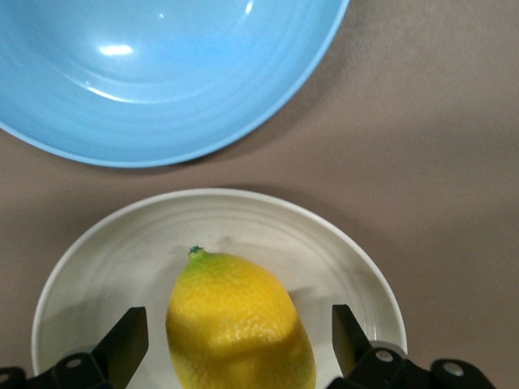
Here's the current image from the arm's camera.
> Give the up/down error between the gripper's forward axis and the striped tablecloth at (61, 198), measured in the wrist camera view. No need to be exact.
not in frame
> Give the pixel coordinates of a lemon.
(239, 325)
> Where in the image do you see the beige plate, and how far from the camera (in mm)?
(349, 259), 157 mm
